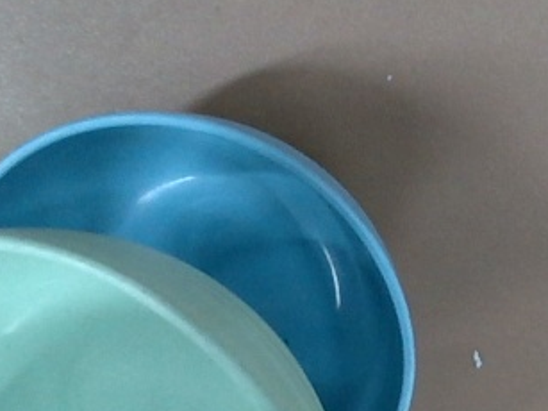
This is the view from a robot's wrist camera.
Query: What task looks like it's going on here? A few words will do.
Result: Stacking or unstacking bowls
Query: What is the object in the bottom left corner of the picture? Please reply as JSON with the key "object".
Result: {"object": "light green bowl"}
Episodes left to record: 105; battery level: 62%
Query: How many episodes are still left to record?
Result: There are 105 episodes left to record.
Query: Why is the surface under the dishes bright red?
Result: The surface isn't bright red; it's a dull greyish brown.
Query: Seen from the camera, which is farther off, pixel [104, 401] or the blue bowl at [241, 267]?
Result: The blue bowl at [241, 267].
